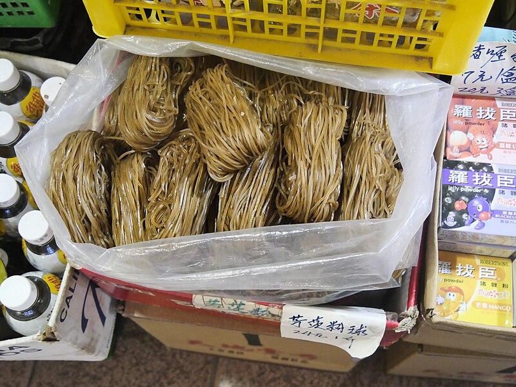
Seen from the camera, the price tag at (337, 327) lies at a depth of 87.1cm.
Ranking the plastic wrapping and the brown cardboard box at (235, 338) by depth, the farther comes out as the brown cardboard box.
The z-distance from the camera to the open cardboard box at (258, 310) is 88.2cm.
